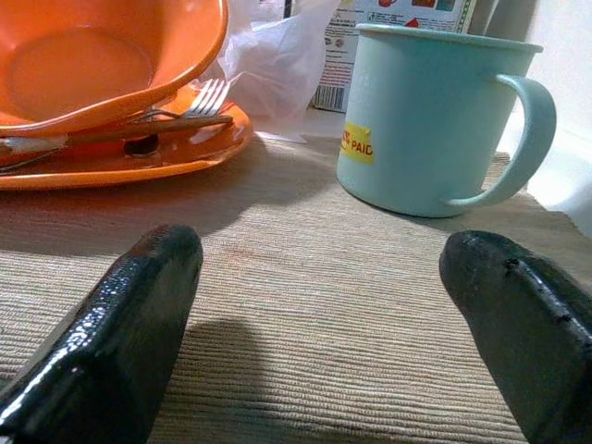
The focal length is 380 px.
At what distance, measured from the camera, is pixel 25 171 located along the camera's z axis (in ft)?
0.510

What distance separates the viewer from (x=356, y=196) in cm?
19.5

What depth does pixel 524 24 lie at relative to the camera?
1.045ft

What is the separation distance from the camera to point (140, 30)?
0.811ft

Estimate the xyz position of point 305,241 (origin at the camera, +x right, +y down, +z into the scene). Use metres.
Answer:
(0.003, 0.009, 0.150)

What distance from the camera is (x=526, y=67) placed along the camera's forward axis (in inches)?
6.03

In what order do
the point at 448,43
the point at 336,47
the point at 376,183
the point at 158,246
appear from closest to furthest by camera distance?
1. the point at 158,246
2. the point at 448,43
3. the point at 376,183
4. the point at 336,47

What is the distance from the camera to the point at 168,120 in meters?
0.208

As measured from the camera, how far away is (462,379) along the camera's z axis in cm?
9.6

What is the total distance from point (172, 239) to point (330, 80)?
34.1cm

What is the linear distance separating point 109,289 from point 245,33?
0.258 metres

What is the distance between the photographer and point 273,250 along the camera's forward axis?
0.465 ft

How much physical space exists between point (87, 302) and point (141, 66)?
223 millimetres

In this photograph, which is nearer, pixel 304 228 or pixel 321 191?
pixel 304 228

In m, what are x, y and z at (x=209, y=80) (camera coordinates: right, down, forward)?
(-0.071, -0.114, 0.300)

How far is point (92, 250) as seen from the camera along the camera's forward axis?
0.128 m

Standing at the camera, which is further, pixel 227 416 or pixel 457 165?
pixel 457 165

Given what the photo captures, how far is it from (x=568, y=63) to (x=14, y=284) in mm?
332

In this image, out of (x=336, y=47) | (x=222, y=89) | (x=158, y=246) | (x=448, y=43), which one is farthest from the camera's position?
(x=336, y=47)

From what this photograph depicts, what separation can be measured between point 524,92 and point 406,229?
7.0cm

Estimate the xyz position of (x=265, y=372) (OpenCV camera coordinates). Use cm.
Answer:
(-0.8, 3.7, 9.2)

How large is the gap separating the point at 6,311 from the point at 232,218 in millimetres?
83
